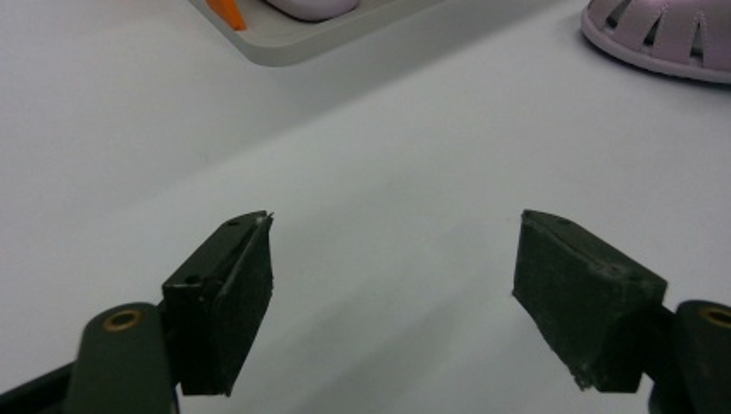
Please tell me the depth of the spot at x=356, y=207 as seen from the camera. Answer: Close to 15.5 centimetres.
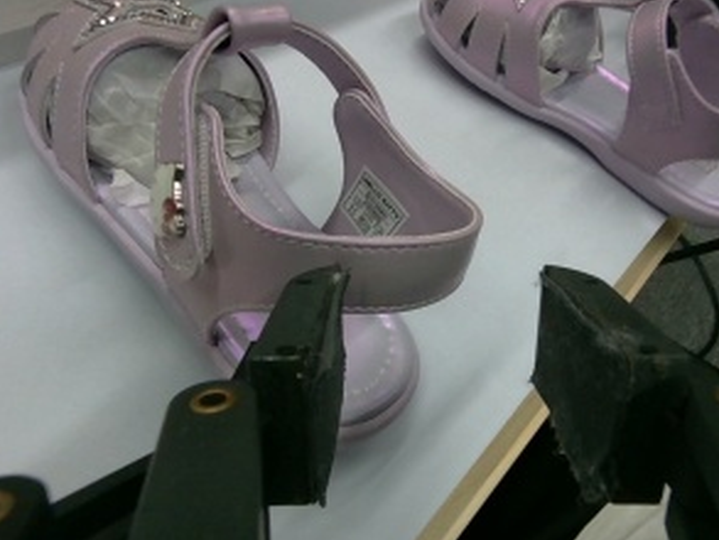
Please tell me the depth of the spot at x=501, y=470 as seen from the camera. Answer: Close to 15.0 centimetres.
